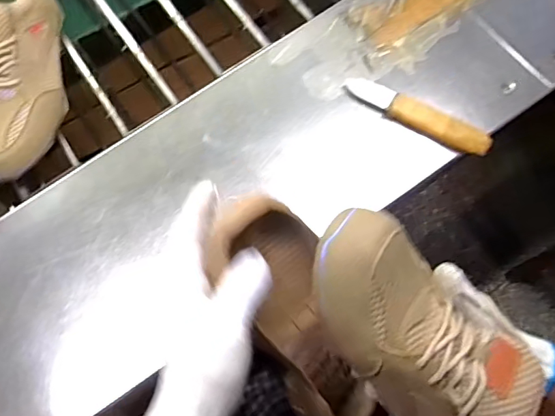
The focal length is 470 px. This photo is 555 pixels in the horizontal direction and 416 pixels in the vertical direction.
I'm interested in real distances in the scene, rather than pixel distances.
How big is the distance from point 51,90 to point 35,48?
53 mm

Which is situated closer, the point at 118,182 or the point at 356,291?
the point at 356,291

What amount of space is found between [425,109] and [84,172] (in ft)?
1.23

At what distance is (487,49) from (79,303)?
523 millimetres

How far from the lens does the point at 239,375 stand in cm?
32.4

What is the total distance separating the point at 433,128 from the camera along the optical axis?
0.53m

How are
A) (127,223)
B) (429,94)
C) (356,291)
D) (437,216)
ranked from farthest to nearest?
1. (437,216)
2. (429,94)
3. (127,223)
4. (356,291)

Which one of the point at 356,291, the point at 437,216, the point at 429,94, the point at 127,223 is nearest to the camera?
the point at 356,291

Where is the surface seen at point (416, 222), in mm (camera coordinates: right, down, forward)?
(353, 39, 1249)

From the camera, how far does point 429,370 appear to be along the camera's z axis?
32.2 cm

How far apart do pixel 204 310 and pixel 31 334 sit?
22.9 centimetres

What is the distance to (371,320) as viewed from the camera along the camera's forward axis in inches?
12.36

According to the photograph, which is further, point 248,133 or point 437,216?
point 437,216

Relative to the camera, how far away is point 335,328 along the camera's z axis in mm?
324

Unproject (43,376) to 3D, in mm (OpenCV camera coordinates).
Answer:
(-231, 167, 443)

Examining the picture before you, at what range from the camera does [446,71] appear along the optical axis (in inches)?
21.90

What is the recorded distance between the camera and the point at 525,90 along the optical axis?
553 mm

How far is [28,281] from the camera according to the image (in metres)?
0.46

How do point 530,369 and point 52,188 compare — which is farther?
point 52,188

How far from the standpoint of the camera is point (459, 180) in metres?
1.24

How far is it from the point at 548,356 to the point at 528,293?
0.91 m

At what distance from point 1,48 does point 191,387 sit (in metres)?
0.42

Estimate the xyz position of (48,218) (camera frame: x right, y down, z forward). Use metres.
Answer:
(-0.243, 0.011, 0.487)
